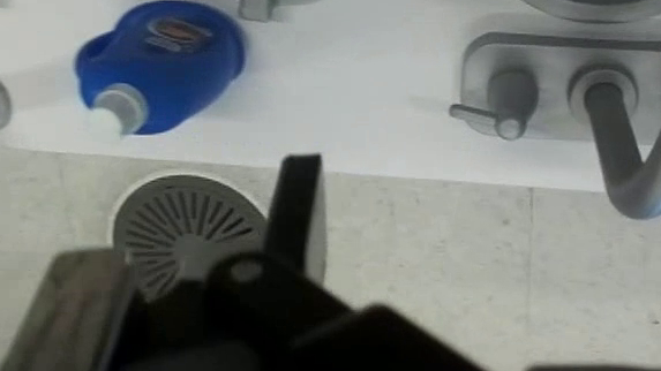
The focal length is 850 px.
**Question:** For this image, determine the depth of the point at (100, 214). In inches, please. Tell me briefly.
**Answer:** The z-distance from the camera to the point at (100, 214) is 48.0 in.

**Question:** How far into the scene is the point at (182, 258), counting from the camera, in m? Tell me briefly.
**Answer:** The range from the camera to the point at (182, 258) is 1.186 m.

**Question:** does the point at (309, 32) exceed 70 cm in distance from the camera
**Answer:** no

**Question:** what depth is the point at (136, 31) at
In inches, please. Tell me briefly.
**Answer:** The range from the camera to the point at (136, 31) is 19.0 in.

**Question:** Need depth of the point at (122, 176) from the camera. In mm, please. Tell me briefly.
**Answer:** The point at (122, 176) lies at roughly 1172 mm from the camera.

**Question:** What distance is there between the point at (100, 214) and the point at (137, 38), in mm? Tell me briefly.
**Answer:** The distance from the point at (100, 214) to the point at (137, 38) is 783 mm.

